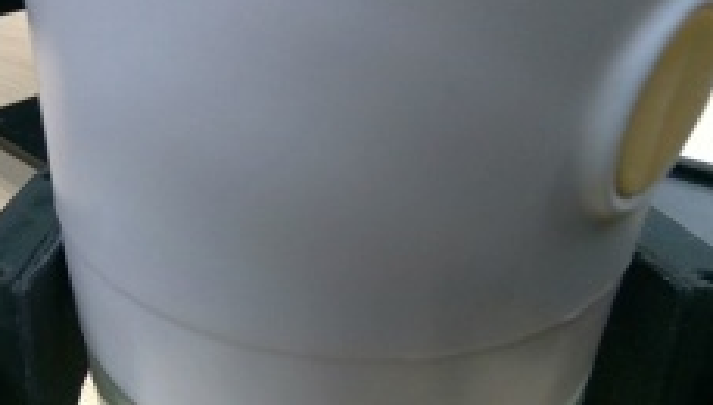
Estimate the camera's range to the point at (359, 316). Use a full sentence.
Answer: Judging by eye, the point at (359, 316) is 4.9 centimeters from the camera.
Estimate how far from the lens the point at (555, 88) is. Use a full sentence.
Answer: The scene depth at the point at (555, 88) is 4.3 centimeters.
If I'm looking through this camera, how far away is the point at (278, 403)? Use a full sentence.
Answer: The point at (278, 403) has a depth from the camera of 5.4 centimeters.
In terms of distance to the camera, which is greater: the point at (256, 331) or the point at (695, 182)? Use a full sentence.
Answer: Between the point at (256, 331) and the point at (695, 182), the one lying at greater depth is the point at (695, 182).
